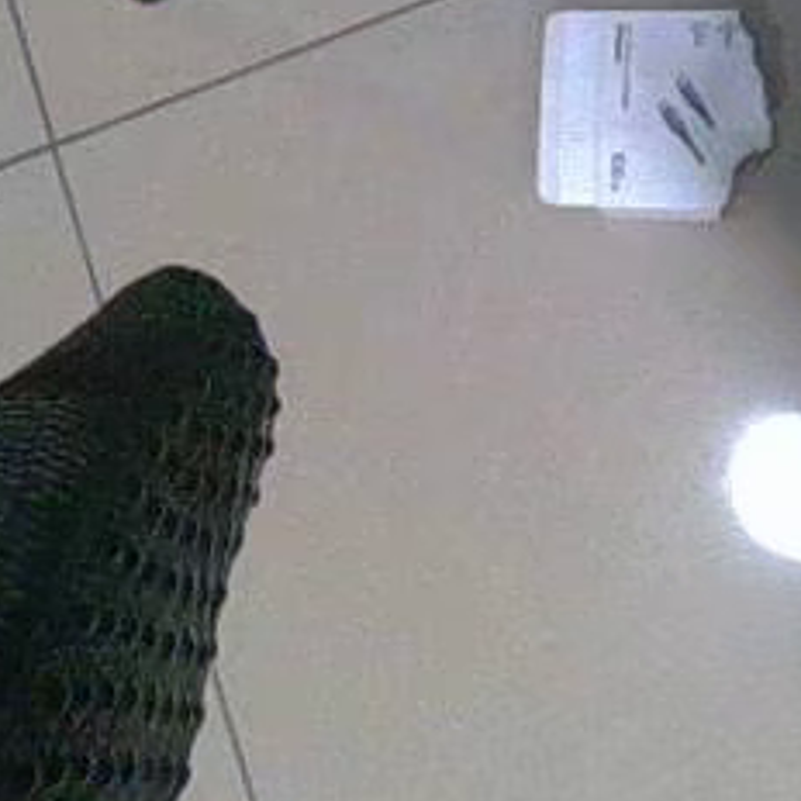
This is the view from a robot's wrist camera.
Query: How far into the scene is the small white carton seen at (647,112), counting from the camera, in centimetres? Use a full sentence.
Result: The small white carton seen at (647,112) is at a depth of 68.5 cm.
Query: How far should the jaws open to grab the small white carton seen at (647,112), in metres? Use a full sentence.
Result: A gripper closing on the small white carton seen at (647,112) needs an opening of about 0.114 m.
